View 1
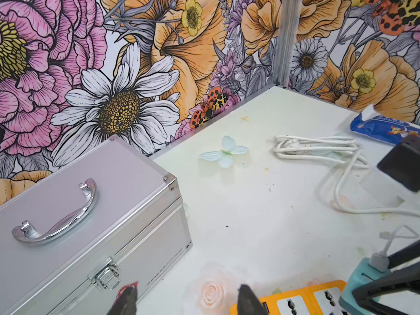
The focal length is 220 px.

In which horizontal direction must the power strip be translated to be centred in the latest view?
left
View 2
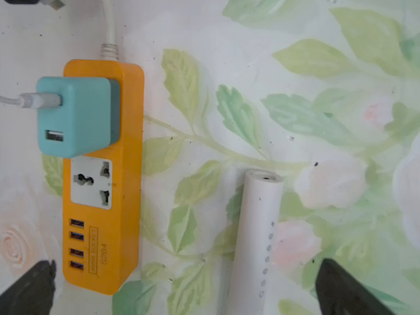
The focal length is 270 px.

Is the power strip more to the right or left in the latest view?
left
